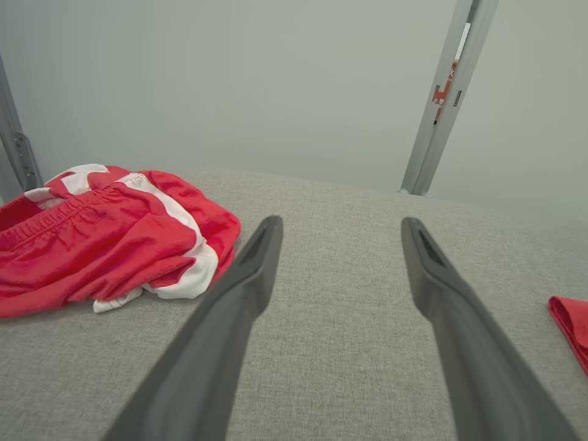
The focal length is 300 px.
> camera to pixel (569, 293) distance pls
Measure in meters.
approx. 0.271 m
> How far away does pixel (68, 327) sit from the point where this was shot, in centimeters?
approx. 22.0 cm
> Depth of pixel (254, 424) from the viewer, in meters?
approx. 0.176 m
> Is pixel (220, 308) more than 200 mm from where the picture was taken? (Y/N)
N
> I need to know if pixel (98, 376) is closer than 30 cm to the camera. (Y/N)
Y
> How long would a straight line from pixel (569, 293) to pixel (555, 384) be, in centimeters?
approx. 12.8 cm
